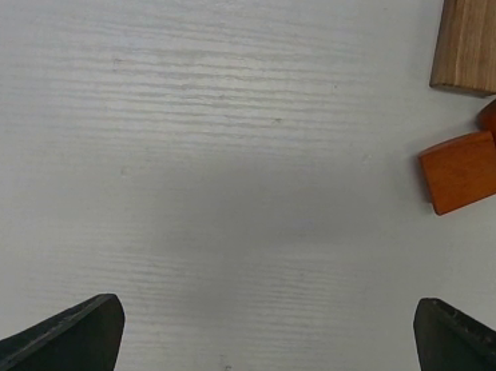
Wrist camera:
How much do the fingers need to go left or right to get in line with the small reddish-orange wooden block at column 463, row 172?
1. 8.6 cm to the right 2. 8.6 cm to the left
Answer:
1
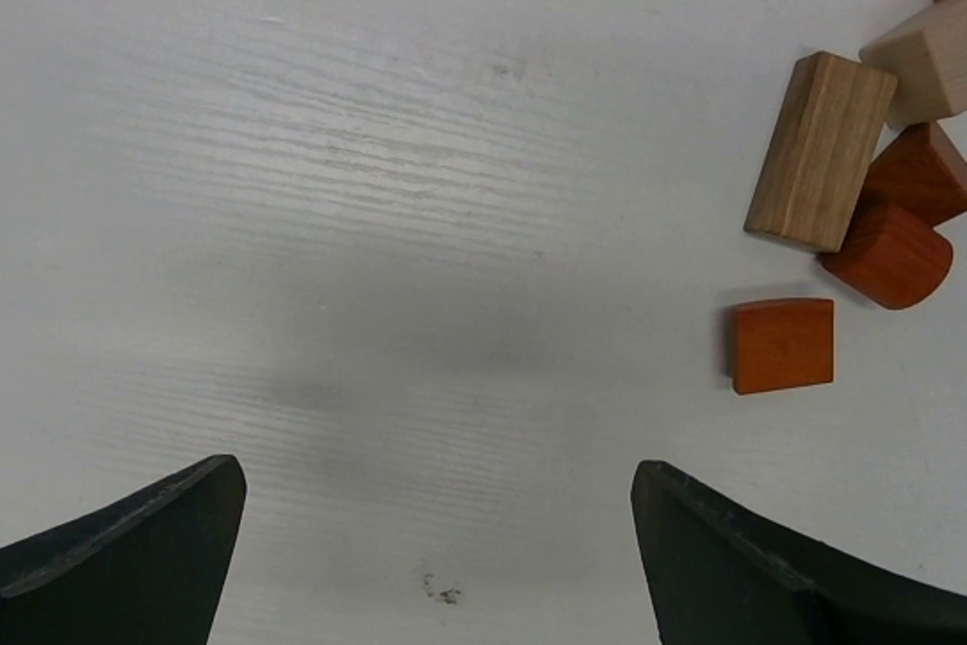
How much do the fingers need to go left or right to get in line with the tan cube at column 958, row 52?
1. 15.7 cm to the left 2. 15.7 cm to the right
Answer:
2
